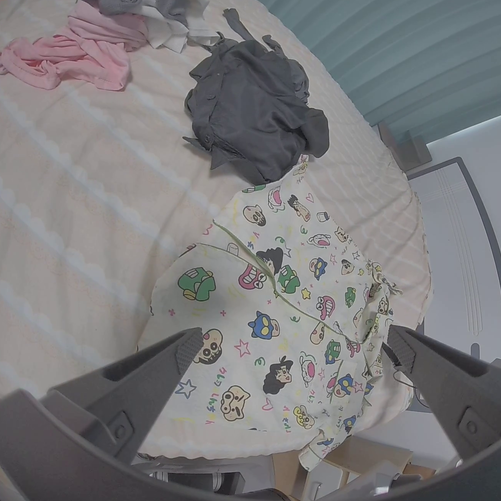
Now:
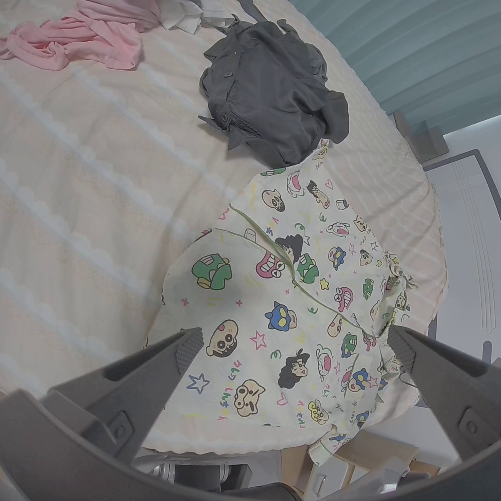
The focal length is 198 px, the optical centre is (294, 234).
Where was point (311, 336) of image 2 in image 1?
[294, 344]
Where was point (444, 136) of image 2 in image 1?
[428, 145]
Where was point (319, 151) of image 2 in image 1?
[299, 167]
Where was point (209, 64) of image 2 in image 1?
[194, 83]
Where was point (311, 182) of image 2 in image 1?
[292, 196]
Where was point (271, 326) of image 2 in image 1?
[254, 334]
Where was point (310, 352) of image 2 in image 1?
[293, 359]
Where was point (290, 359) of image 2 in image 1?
[274, 366]
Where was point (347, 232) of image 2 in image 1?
[328, 243]
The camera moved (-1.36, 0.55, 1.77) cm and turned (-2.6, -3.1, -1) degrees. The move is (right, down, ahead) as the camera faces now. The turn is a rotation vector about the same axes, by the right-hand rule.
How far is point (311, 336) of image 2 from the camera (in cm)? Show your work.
In image 1: (294, 344)
Lens distortion: too large to triangulate
Estimated depth ≈ 29.3 cm
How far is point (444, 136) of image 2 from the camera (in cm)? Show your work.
In image 1: (428, 145)
Lens distortion: too large to triangulate
Estimated depth ≈ 123.1 cm
